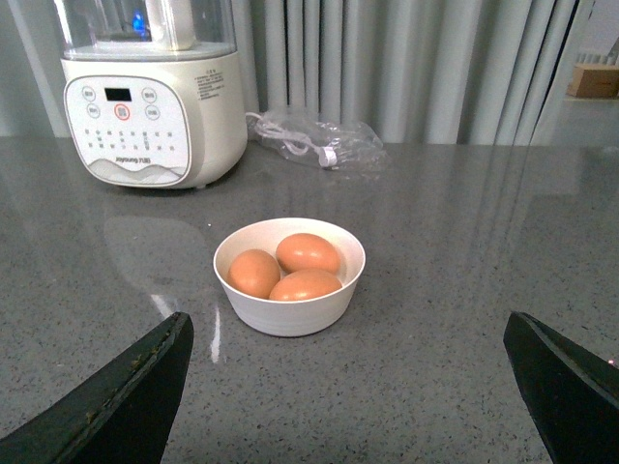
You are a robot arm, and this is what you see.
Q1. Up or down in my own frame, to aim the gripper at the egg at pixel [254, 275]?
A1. down

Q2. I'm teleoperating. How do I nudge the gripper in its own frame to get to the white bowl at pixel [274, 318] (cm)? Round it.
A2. left 3 centimeters, down 12 centimeters and forward 13 centimeters

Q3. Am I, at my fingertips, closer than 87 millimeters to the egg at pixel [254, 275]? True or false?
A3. false

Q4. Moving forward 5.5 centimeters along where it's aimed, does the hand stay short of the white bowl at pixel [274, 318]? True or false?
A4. true

